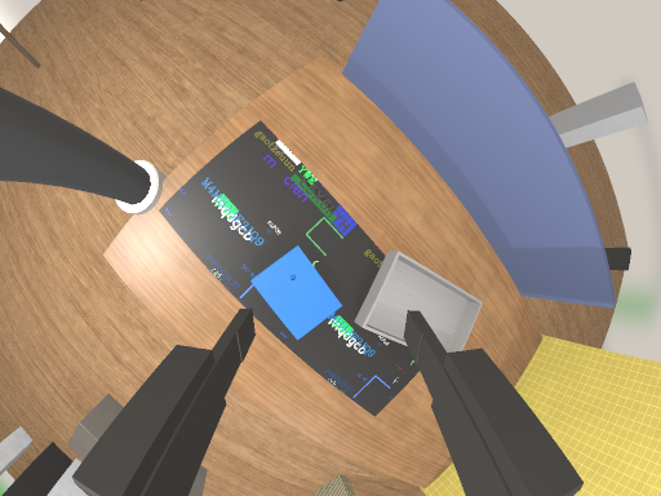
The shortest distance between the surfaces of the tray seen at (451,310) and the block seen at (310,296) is 4.0 cm.
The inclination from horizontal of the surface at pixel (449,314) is 0°.
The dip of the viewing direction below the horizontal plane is 76°.
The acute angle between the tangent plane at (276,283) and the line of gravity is 90°.
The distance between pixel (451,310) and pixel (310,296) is 29.0 cm.
